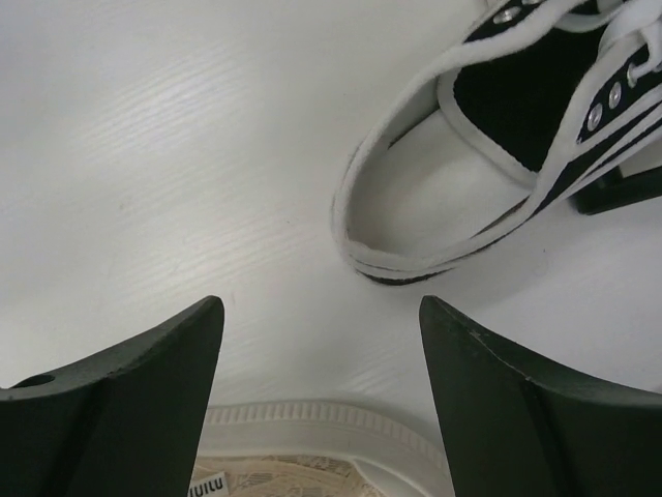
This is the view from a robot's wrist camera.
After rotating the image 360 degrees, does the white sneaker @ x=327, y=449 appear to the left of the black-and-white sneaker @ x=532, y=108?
Yes

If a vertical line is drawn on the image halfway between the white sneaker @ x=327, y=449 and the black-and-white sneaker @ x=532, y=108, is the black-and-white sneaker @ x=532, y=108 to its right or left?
Right

